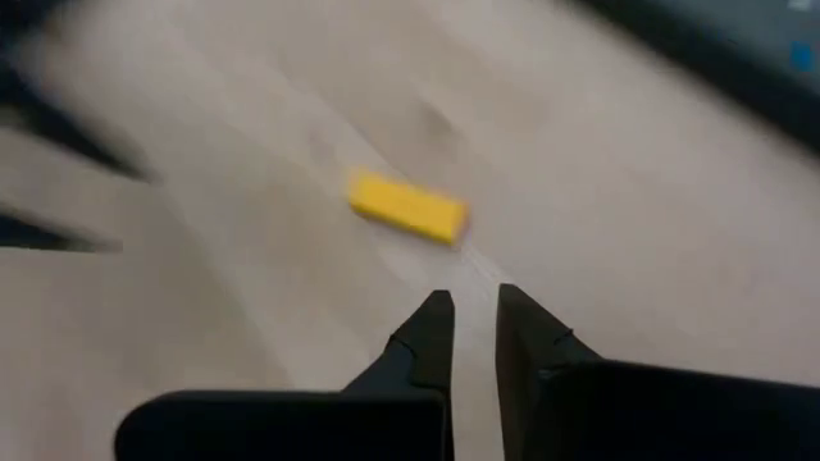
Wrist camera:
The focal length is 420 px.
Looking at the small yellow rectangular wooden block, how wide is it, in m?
0.025 m
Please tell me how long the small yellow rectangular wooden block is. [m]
0.072 m
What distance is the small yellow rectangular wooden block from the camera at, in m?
0.244 m
